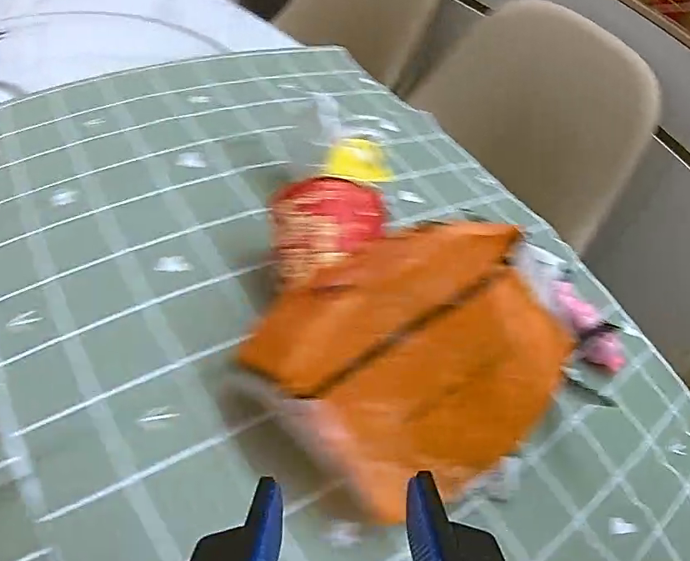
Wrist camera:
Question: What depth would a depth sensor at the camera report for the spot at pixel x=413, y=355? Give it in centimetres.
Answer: around 22.8 centimeters

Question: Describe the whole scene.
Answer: A table with a green checked cloth holds a cluster of items, including a large orange piece with a dark stripe, a red item with pale markings, and small yellow and pink things. Beige chairs stand beyond the table, and the dark and blue tips of a gripper show at the bottom. The picture is somewhat blurry.

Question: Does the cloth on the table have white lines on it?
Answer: Yes, white lines cross the green cloth.

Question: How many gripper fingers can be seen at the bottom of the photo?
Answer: Two gripper fingers can be seen.

